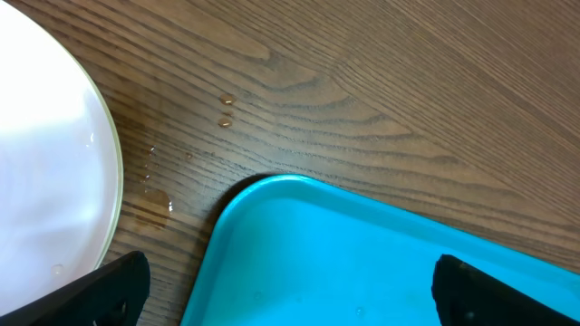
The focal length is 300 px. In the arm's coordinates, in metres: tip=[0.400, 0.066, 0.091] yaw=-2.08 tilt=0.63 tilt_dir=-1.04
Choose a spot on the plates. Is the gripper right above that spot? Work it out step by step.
Plates: pixel (45, 172)
Going straight down, the gripper lands at: (237, 227)
Error right in the picture ≈ -0.100 m
Error up in the picture ≈ 0.032 m
Picture right, in the arm's axes = (cos(yaw), sin(yaw)) = (cos(-2.08), sin(-2.08)) = (-0.487, -0.873)
Picture up, in the arm's axes = (-sin(yaw), cos(yaw)) = (0.873, -0.487)
Move = error right × picture right + error up × picture up = -0.100 × (-0.487, -0.873) + 0.032 × (0.873, -0.487) = (0.077, 0.072) m
Target = tip + move = (0.400, 0.066) + (0.077, 0.072) = (0.477, 0.138) m
Distance to move = √(0.077² + 0.072²) = 0.105 m
Lined up (within 0.02 m)? 0.105 ≥ 0.02, so no
